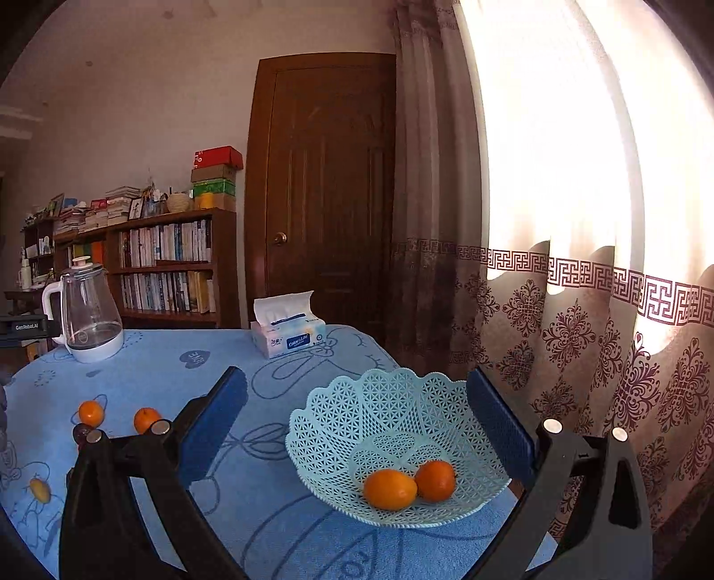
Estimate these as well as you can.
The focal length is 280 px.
Operator: How about the tissue box at 284,327, does it exceed 25 centimetres across?
Robot: No.
Operator: If I'm looking through this camera, how far away is the pale blue lattice basket? Say it as you would aloud.
Robot: Thirty centimetres.
Operator: what depth is the yellowish fruit at 390,490 at
Say it as you would aloud.
Robot: Seventeen centimetres.
